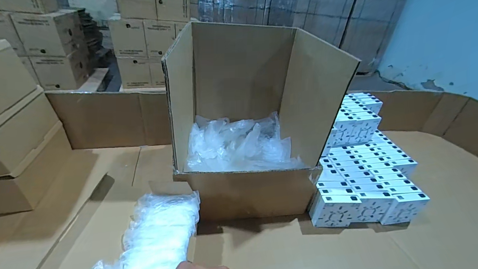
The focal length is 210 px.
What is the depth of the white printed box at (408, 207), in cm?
50.3
